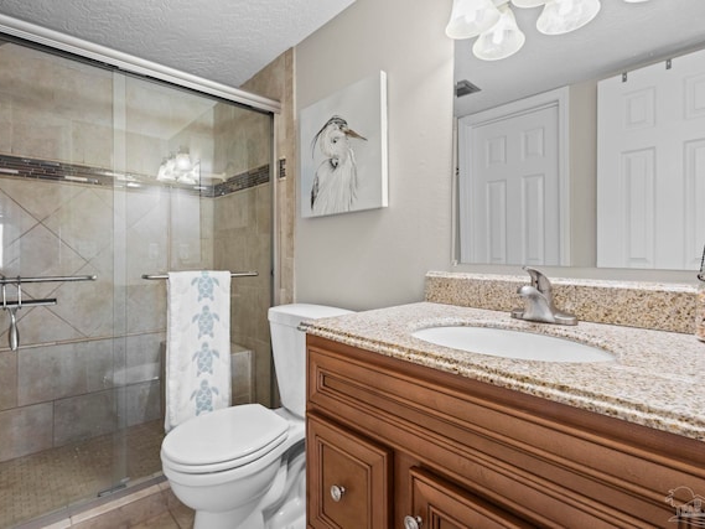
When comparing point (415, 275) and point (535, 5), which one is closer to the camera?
point (535, 5)

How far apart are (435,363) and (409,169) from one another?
92 centimetres

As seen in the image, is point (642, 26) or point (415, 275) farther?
point (415, 275)

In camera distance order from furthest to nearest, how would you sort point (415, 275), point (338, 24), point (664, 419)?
point (338, 24) > point (415, 275) > point (664, 419)

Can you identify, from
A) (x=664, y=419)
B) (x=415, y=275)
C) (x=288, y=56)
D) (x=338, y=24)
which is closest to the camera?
(x=664, y=419)

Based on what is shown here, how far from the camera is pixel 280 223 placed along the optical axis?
2073 mm

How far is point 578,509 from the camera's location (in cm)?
48

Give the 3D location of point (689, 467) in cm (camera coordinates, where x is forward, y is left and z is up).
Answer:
(41, -36, -22)

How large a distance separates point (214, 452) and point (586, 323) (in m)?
1.14

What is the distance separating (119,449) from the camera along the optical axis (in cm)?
170

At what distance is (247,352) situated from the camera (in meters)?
2.04

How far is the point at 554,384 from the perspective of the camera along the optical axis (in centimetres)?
51

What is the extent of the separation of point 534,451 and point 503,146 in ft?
3.04

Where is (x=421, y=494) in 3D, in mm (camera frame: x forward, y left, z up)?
(663, -121, -406)

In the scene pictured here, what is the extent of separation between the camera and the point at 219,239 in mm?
1983

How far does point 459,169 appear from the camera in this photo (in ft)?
4.17

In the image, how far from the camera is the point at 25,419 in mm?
1837

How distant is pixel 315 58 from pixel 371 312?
54.7 inches

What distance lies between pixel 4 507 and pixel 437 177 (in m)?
2.16

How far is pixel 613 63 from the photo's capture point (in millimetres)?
962

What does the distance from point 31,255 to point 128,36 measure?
118 centimetres

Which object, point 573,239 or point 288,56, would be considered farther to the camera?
point 288,56

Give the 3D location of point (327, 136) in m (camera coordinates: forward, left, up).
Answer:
(1.69, 0.11, 0.58)
